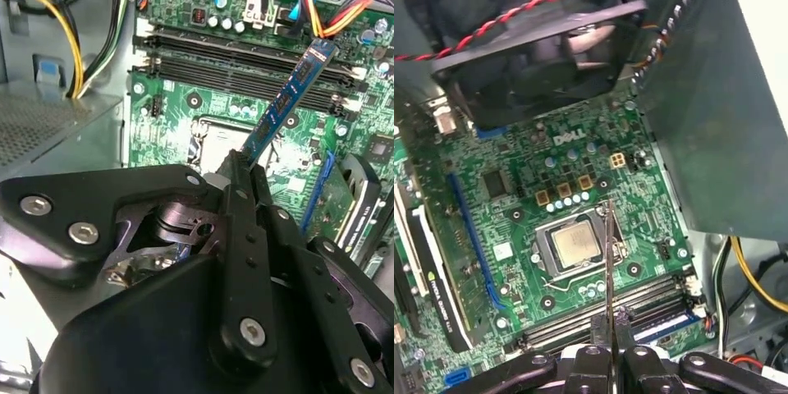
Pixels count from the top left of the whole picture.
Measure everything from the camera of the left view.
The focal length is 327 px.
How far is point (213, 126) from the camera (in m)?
0.252
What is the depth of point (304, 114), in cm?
24.3
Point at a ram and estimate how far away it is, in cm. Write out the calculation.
Pixel: (288, 98)
Opposite edges: (245, 154), (329, 40)
Size in pixels = sqrt((329 - 245)^2 + (154 - 40)^2) = 142 px
True size ≈ 6.4 cm
Depth = focal length * true size / size in pixels = 327 * 6.4 / 142 = 14.7 cm
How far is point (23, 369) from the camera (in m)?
0.200
